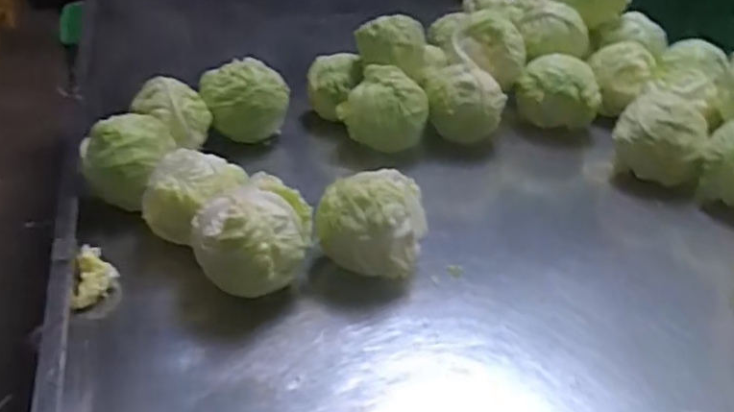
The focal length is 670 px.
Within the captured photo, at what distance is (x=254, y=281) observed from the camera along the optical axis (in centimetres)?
62.2

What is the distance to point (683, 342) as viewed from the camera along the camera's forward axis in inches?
25.27

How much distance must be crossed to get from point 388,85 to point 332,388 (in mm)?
424

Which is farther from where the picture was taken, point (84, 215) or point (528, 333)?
point (84, 215)

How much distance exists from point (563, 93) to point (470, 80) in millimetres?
152

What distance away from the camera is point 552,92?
3.120ft

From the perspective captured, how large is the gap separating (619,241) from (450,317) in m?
0.291

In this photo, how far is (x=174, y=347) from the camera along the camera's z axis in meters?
0.624

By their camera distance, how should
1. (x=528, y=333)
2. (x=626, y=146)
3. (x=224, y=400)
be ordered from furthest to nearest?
(x=626, y=146) > (x=528, y=333) > (x=224, y=400)

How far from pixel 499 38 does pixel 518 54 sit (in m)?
0.038

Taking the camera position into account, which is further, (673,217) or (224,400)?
(673,217)

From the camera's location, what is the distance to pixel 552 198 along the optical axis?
1.034 metres

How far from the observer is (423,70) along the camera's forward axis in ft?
3.165

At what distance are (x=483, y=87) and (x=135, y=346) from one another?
1.778ft

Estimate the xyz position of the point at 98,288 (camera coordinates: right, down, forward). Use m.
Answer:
(-0.260, 0.080, 0.656)

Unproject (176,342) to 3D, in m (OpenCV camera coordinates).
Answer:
(-0.178, 0.127, 0.630)

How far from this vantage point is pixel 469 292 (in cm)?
68.2

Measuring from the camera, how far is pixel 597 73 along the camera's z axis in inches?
38.98

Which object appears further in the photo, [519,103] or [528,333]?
[519,103]

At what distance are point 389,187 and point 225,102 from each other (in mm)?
312

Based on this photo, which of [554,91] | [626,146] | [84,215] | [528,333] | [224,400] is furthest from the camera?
[554,91]

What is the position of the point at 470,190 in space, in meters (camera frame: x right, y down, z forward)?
(0.154, -0.023, 0.989)

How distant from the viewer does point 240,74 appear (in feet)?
2.880
